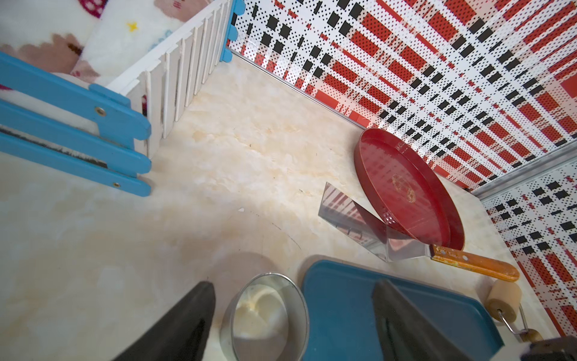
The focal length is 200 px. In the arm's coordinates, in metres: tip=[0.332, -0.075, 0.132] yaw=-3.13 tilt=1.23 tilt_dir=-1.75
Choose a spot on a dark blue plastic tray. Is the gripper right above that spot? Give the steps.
Dark blue plastic tray: pixel (337, 285)
Going straight down, the gripper lands at: (233, 322)
Error right in the picture ≈ 0.124 m
Error up in the picture ≈ 0.045 m
Picture right, in the arm's axes = (cos(yaw), sin(yaw)) = (cos(-3.13), sin(-3.13)) = (-1.000, -0.012)
Picture up, in the arm's axes = (-sin(yaw), cos(yaw)) = (0.012, -1.000)
Move = error right × picture right + error up × picture up = 0.124 × (-1.000, -0.012) + 0.045 × (0.012, -1.000) = (-0.123, -0.046) m
Goal = tip + move = (0.332, -0.075) + (-0.123, -0.046) = (0.209, -0.121) m
Length of the move = √((-0.123)² + (-0.046)²) = 0.131 m
Lined up (within 0.02 m)? 0.131 ≥ 0.02, so no
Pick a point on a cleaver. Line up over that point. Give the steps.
Cleaver: pixel (383, 239)
Going straight down, the gripper lands at: (233, 322)
Error right in the picture ≈ 0.235 m
Error up in the picture ≈ 0.124 m
Picture right, in the arm's axes = (cos(yaw), sin(yaw)) = (cos(-3.13), sin(-3.13)) = (-1.000, -0.012)
Picture up, in the arm's axes = (-sin(yaw), cos(yaw)) = (0.012, -1.000)
Move = error right × picture right + error up × picture up = 0.235 × (-1.000, -0.012) + 0.124 × (0.012, -1.000) = (-0.234, -0.127) m
Goal = tip + move = (0.332, -0.075) + (-0.234, -0.127) = (0.098, -0.202) m
Length of the move = √((-0.234)² + (-0.127)²) = 0.266 m
Lined up before moving (within 0.02 m)? 0.266 ≥ 0.02, so no
